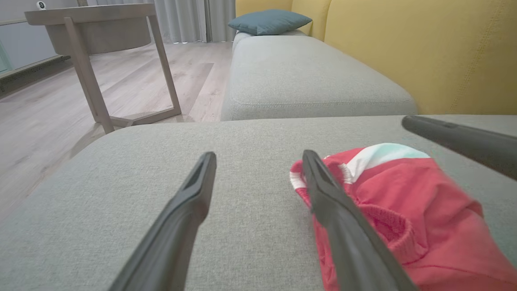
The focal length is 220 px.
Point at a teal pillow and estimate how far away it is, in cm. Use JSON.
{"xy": [265, 22], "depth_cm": 152.0}
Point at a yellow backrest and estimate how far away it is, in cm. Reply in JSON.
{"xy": [440, 24], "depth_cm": 57.1}
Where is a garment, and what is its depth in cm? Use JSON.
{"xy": [425, 216], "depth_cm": 16.5}
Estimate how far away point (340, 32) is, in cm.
121.2
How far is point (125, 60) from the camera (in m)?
2.467
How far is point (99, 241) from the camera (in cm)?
20.6
